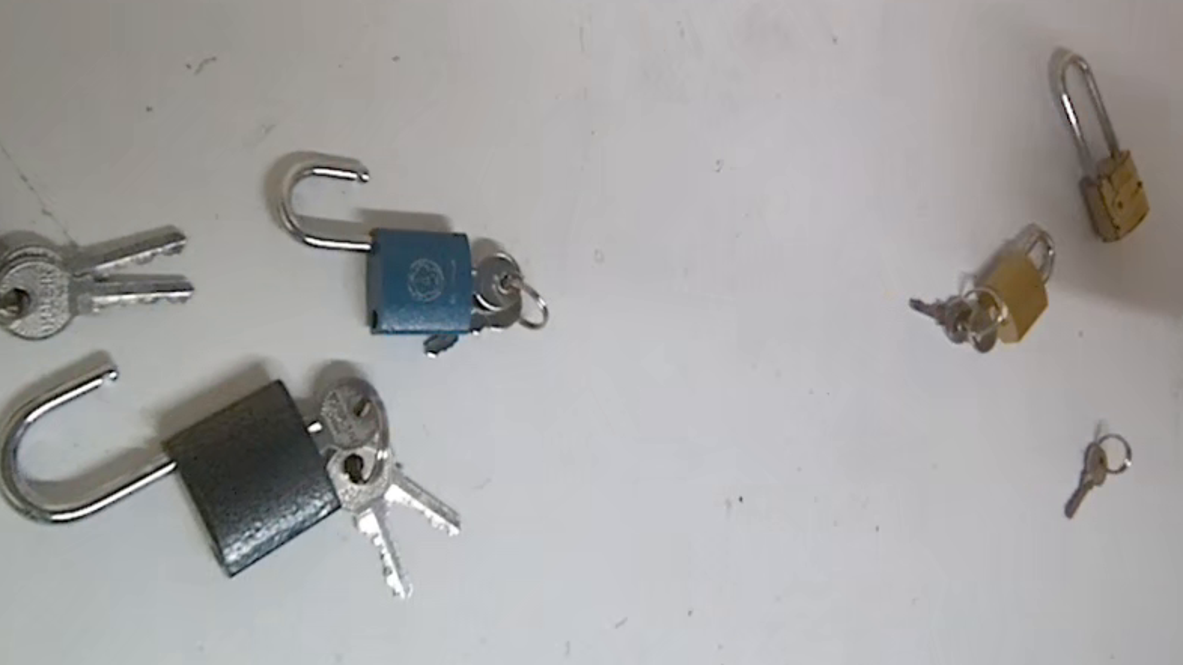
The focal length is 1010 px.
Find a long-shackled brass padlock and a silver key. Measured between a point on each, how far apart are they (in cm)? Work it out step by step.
Long-shackled brass padlock: pixel (1108, 170), depth ≈ 41.7 cm
Silver key: pixel (355, 426), depth ≈ 24.1 cm
Gap in the image plane ≈ 28.1 cm
Depth gap = 41.7 - 24.1 = 17.6 cm
Distance = √(gap in the image plane² + depth gap²) = √(28.1² + 17.6²) = 33.2 cm
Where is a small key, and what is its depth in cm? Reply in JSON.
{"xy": [1108, 452], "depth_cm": 41.7}
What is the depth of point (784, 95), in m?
0.333
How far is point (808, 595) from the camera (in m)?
0.323
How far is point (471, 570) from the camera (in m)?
0.261
